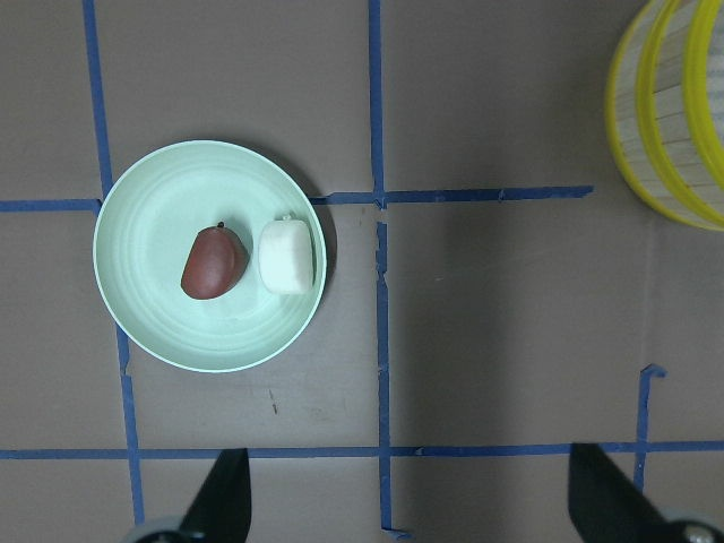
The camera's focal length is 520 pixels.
(1) What's the 3D distance the point at 69,317 to the point at 308,67 (mm)?
Solution: 316
(2) From the camera, how far is the point at 250,365 (mm)?
Solution: 460
(3) Checking: how far is the point at 385,484 from my camera right now (mm)?
Solution: 506
(4) What's the z-distance of the point at 308,67 from the camera (mm)?
Solution: 447
(5) distance camera the point at 241,49
(Unit: mm)
Solution: 446
(6) If I'm looking through this camera, how far away is the point at 69,317 (mm)?
Solution: 487
(7) Estimate the camera's range to the point at 399,303. (Unit: mm)
Solution: 479
(8) Say how far the point at 540,108 is from the point at 250,365. (Unit: mm)
Solution: 335
